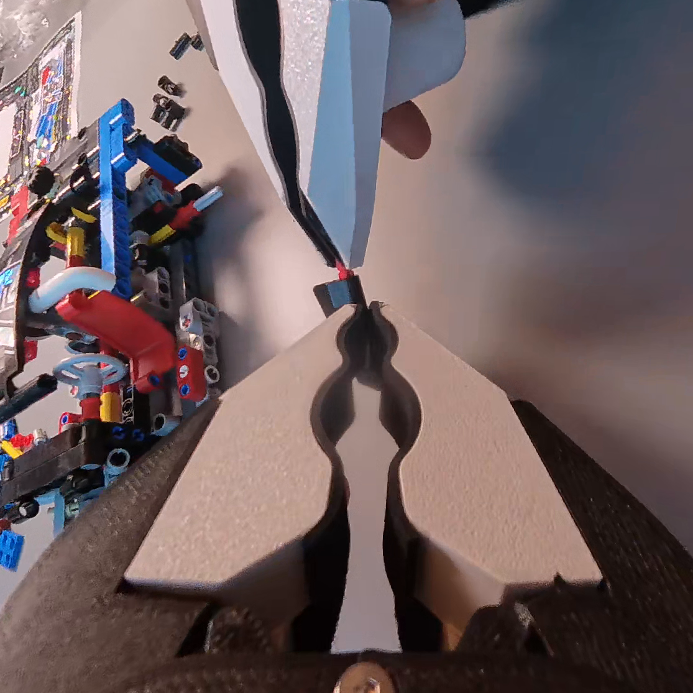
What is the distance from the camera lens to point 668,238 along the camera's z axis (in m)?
0.137

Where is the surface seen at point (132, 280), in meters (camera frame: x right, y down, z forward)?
(-0.097, -0.030, 0.235)

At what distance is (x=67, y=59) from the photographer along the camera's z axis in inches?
16.14

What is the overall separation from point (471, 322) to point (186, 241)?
151 millimetres

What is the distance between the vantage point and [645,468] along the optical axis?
125 millimetres

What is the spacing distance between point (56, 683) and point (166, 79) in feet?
1.057

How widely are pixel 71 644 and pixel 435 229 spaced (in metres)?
0.157

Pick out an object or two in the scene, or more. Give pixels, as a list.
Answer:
- black connector [335,293]

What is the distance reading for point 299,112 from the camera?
0.124 m

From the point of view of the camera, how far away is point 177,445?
0.086 meters

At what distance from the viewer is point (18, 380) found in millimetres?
317

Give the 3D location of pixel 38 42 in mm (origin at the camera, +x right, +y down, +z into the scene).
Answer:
(-268, -266, 456)

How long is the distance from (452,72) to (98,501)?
0.140 m

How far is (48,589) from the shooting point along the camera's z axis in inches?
2.55

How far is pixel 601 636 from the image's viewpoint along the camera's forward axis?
5.7cm
